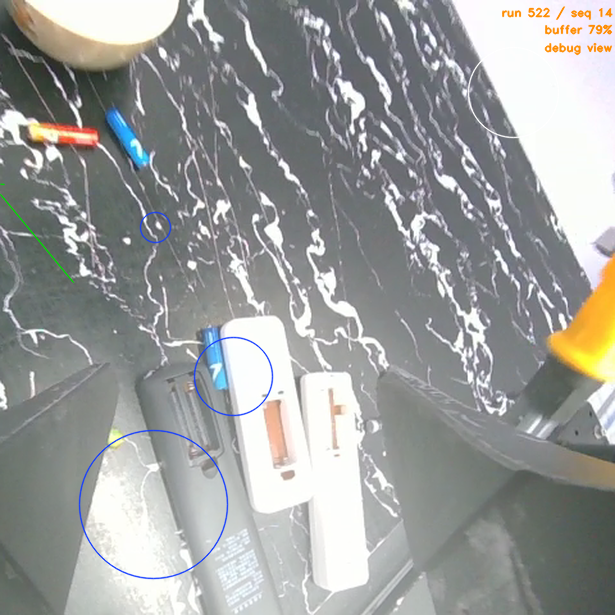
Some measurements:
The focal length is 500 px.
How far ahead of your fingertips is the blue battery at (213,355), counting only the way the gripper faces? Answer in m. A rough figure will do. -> 0.12 m
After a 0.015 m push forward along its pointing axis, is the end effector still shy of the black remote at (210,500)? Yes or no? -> yes
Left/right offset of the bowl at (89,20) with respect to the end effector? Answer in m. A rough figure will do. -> left 0.10 m
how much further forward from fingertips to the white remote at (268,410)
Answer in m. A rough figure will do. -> 0.09 m
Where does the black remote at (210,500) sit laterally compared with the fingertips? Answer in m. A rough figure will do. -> left 0.02 m
